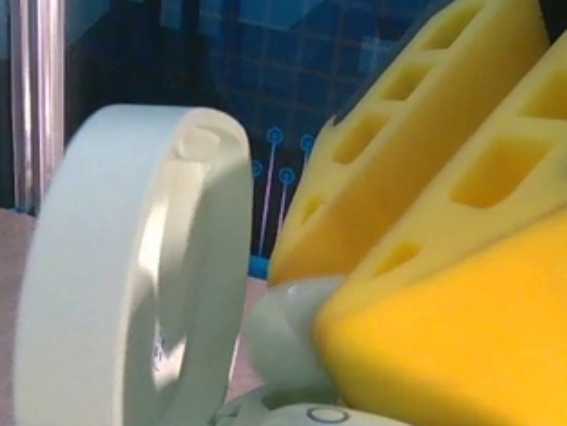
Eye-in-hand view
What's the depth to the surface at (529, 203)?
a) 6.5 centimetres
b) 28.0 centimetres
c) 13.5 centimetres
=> a) 6.5 centimetres
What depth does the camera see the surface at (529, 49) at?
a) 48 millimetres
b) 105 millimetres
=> b) 105 millimetres
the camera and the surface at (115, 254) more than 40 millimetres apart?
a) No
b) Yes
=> b) Yes
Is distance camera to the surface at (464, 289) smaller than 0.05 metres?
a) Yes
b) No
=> b) No
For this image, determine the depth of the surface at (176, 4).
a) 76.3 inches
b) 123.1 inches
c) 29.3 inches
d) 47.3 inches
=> c) 29.3 inches
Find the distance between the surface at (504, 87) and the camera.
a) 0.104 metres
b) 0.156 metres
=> a) 0.104 metres
